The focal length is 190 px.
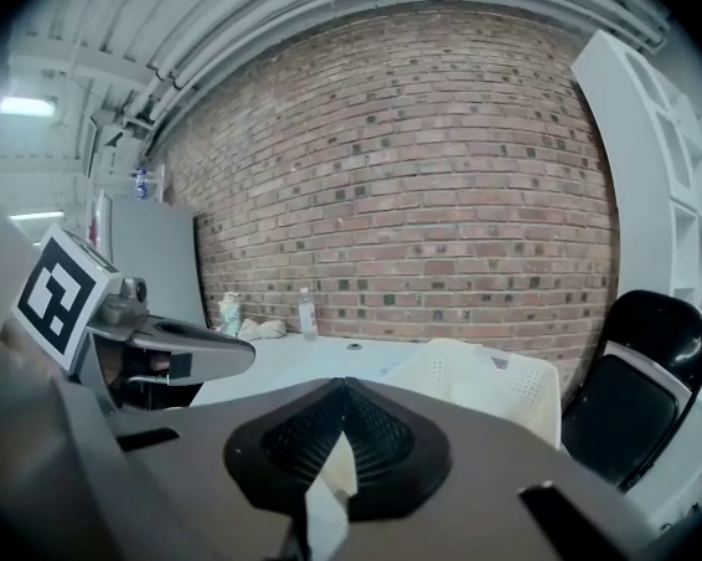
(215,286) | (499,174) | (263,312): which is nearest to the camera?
(499,174)

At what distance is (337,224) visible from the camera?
2.325ft

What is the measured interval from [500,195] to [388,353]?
2.186 ft

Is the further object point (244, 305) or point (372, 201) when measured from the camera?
point (244, 305)

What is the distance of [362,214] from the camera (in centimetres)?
67.3

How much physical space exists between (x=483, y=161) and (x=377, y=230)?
0.45 meters

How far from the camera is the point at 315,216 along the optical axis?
28.89 inches

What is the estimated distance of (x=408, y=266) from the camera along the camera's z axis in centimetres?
64.7

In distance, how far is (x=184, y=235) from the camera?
88.3cm

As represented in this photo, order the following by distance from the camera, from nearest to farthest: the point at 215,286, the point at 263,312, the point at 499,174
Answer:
1. the point at 499,174
2. the point at 263,312
3. the point at 215,286

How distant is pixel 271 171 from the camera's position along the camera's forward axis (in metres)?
0.78

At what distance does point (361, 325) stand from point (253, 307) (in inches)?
23.37

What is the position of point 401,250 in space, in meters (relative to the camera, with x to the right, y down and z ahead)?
(0.177, -0.108, 0.647)

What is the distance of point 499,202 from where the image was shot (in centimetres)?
51.4

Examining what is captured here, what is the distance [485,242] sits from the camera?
1.803 ft

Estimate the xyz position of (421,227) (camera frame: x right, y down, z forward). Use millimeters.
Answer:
(241, -183, 614)

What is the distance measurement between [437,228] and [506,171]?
0.33 m

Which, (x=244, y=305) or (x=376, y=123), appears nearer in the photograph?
(x=376, y=123)

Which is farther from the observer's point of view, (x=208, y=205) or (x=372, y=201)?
(x=208, y=205)

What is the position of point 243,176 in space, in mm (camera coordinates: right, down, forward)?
(-557, -547, 834)

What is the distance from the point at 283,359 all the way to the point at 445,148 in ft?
3.08

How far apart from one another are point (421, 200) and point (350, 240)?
0.956 feet

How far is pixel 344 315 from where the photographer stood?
2.476 ft
